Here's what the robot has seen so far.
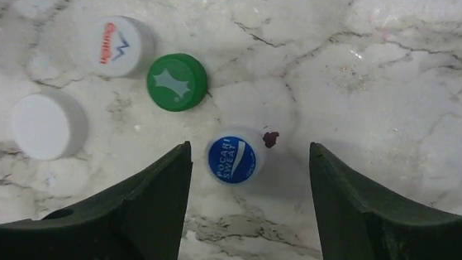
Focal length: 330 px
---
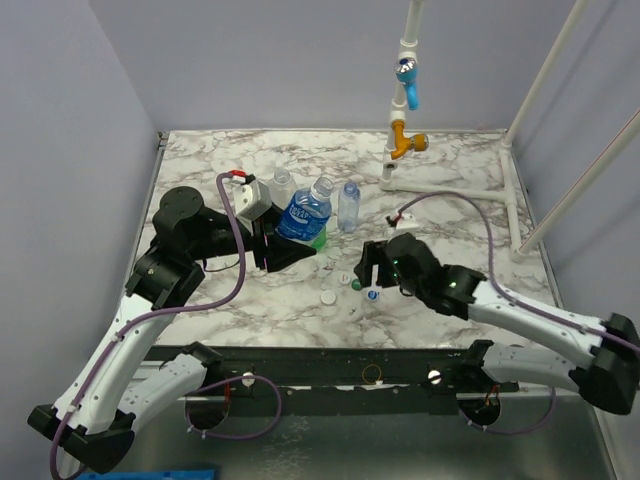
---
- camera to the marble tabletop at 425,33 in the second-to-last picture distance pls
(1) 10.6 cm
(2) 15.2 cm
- (2)
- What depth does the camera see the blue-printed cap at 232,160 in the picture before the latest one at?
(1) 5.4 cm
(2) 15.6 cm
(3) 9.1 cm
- (2)
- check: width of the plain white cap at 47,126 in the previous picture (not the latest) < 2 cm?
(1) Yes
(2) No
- (2)
